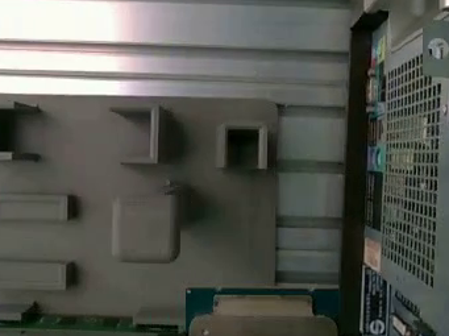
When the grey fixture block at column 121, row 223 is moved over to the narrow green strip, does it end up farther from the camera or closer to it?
farther
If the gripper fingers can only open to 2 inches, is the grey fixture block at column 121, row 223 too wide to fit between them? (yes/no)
No
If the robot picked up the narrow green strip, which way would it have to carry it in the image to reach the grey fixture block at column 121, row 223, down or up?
up
